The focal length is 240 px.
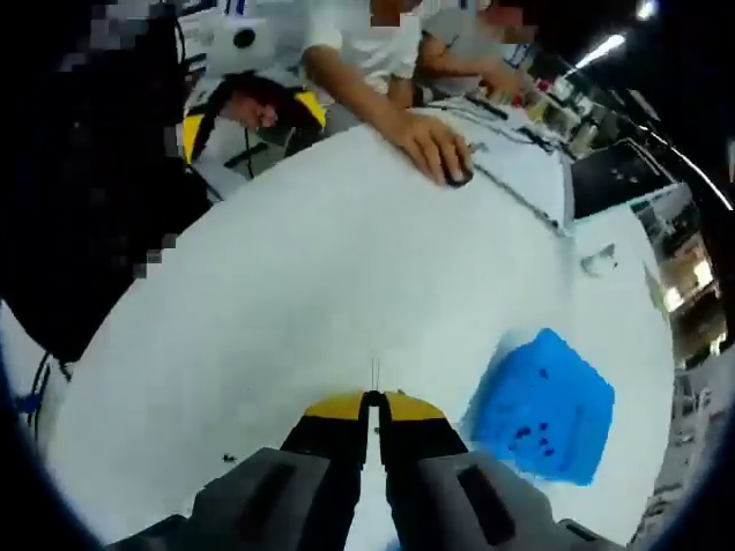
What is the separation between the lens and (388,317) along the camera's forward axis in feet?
0.696

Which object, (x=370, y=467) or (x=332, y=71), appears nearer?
(x=370, y=467)

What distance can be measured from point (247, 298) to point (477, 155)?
419mm

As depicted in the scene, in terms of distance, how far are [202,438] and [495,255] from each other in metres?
0.358

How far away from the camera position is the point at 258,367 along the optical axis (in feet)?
0.569

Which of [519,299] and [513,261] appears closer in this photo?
[519,299]

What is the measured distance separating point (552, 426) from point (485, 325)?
149mm

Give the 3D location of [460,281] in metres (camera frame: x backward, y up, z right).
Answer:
(-0.242, -0.006, 0.097)

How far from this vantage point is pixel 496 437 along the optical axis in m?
0.133

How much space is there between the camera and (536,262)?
0.278m

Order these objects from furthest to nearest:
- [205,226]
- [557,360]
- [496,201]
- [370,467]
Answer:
[496,201] > [205,226] > [557,360] > [370,467]

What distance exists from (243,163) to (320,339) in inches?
64.94

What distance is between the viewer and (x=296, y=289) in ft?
0.696

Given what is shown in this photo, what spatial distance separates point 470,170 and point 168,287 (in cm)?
40.5

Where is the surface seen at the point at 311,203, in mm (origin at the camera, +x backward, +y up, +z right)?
(-262, 81, -63)

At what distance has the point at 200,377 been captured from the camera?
158mm

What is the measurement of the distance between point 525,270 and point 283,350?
29.0 centimetres

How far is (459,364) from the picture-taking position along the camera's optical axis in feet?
0.651

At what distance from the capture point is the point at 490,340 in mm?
214

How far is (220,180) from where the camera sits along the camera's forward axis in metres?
0.379

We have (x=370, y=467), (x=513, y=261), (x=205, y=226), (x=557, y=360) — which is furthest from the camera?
(x=513, y=261)

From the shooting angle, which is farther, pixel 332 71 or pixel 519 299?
pixel 332 71

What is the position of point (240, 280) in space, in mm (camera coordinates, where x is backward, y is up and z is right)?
(-207, -4, -118)
